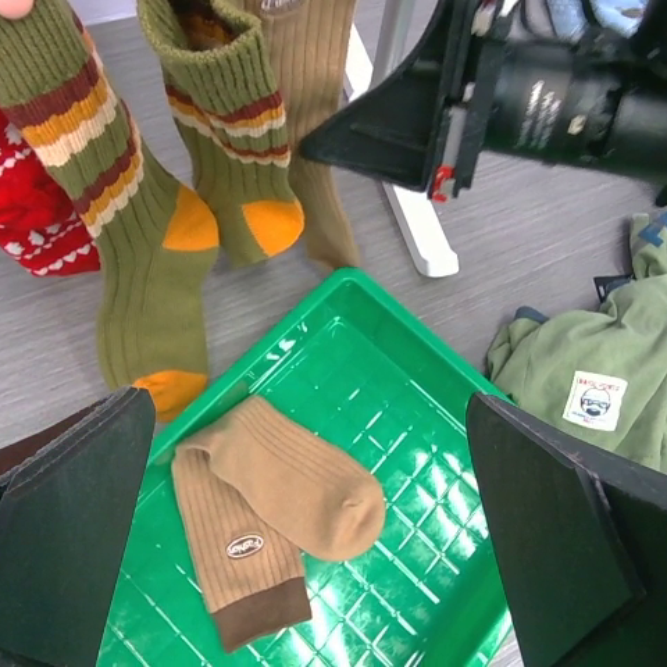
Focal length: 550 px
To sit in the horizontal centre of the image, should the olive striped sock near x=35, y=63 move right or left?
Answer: Right.
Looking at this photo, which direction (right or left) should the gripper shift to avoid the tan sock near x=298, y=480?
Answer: Right.
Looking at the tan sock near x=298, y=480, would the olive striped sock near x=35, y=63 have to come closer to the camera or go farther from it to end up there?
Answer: Farther.
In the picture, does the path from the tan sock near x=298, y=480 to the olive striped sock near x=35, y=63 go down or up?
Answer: Up.
